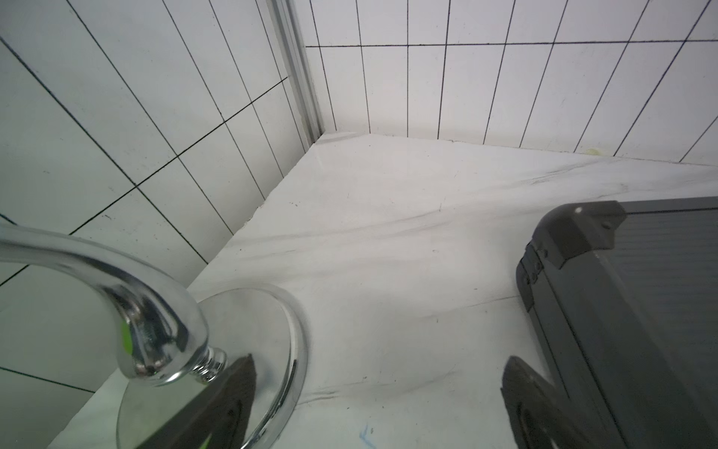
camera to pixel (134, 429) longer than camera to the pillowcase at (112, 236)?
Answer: I can't spot any pillowcase.
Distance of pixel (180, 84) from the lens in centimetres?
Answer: Around 29.3cm.
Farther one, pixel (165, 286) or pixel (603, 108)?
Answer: pixel (603, 108)
